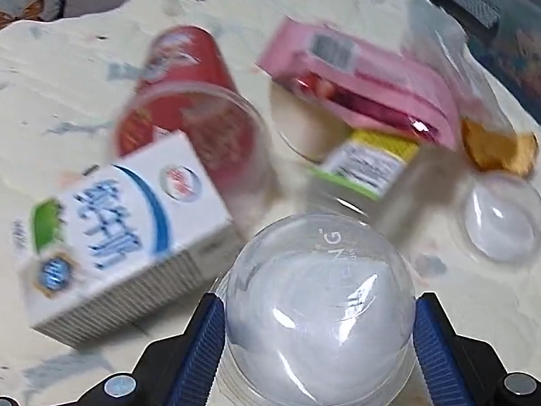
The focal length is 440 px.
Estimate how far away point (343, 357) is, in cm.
12.0
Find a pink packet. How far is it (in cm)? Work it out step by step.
Location: (373, 87)
Edges: (267, 46), (459, 124)
Span in pixels = √((459 − 267)² + (124 − 46)²) = 207 px
True span ≈ 11.7 cm
Distance = focal length × true span ÷ span in pixels = 440 × 11.7 ÷ 207 = 24.9 cm
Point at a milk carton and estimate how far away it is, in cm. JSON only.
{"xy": [142, 230], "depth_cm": 18.2}
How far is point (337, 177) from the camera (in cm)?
21.0
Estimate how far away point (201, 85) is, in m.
0.20
